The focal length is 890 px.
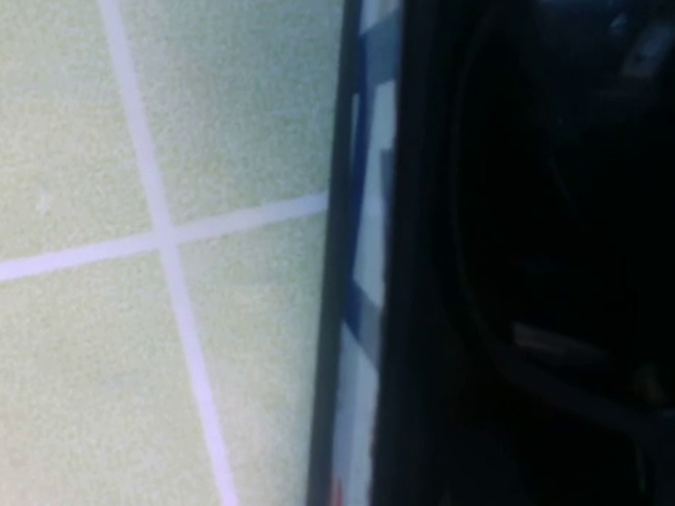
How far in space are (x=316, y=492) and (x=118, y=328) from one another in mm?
41

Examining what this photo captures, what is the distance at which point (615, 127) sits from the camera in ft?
0.373

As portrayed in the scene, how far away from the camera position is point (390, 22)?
0.361 feet

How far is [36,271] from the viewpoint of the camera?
132mm

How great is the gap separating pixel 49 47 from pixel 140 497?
6.9 cm

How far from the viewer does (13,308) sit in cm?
13.2

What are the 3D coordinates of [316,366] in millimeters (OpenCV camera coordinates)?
(-3, 18, 139)

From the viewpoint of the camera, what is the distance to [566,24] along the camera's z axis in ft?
0.368

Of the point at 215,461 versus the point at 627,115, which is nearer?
the point at 627,115

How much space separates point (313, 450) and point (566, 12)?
7.3 cm

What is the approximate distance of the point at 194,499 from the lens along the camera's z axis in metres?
0.139

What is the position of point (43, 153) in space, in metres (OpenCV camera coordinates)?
(-0.043, -0.015, 0.130)

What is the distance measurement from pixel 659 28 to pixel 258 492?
0.287 ft

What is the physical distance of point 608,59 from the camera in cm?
11.3

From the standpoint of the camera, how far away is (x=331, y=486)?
0.132m

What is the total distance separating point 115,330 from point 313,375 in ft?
0.103

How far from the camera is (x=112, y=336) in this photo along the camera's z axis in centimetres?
13.4

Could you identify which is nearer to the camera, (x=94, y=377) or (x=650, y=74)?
(x=650, y=74)

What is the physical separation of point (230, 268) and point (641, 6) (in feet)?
0.216

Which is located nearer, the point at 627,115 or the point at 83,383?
the point at 627,115

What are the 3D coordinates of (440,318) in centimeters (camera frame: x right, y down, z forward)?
(1.2, 0.8, 10.8)
